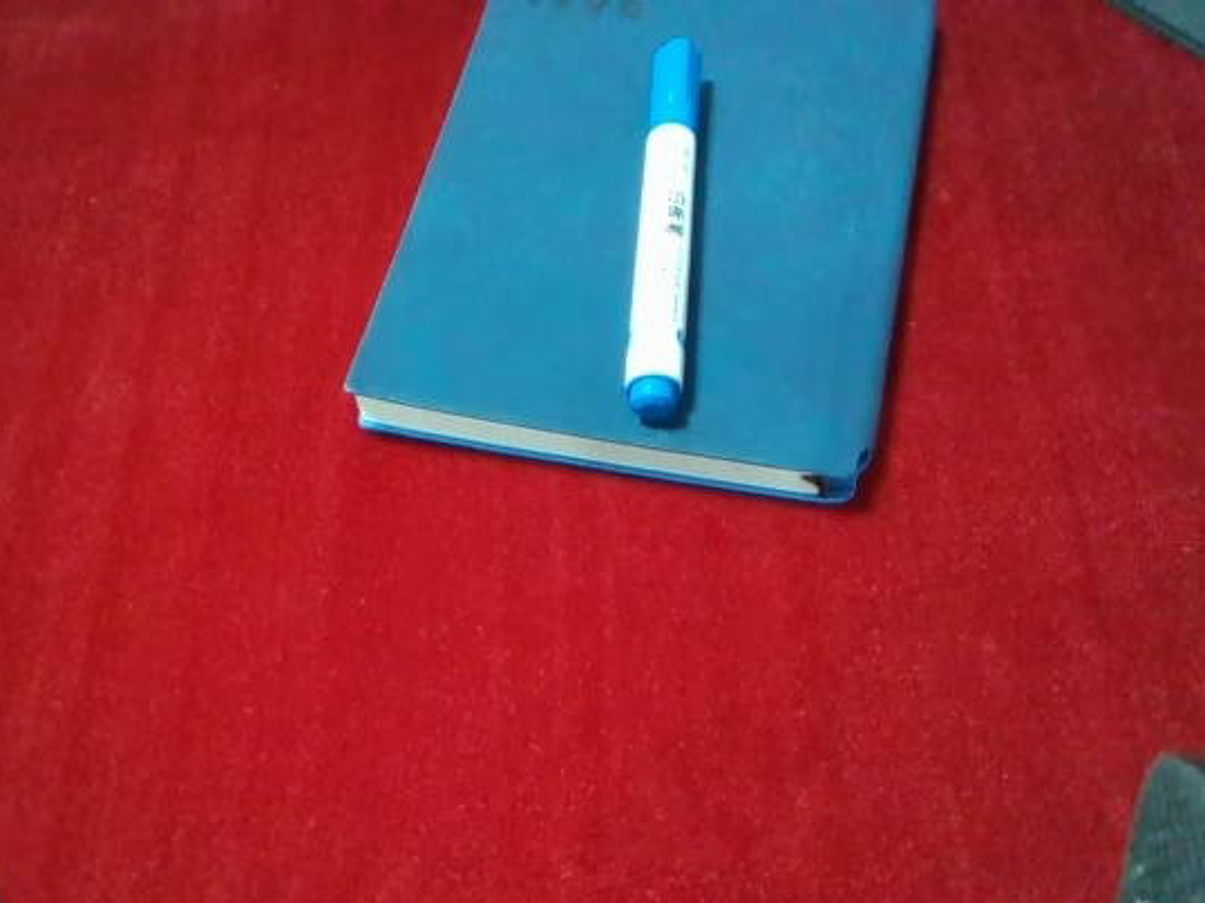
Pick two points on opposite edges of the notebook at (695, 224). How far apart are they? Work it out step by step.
True size ≈ 15.4 cm
Edge pixels: (421, 183), (901, 255)
Size in pixels = √((901 - 421)² + (255 - 183)²) = 485 px
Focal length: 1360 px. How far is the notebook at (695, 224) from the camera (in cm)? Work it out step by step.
Distance from the camera = focal length · true size / size in pixels = 1360 · 15.4 / 485 = 43.2 cm
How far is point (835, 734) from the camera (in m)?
0.358
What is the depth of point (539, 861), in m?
0.348
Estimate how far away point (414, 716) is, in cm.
37.2
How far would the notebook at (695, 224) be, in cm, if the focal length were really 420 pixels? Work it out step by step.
Distance from the camera = focal length · true size / size in pixels = 420 · 15.4 / 485 = 13.3 cm
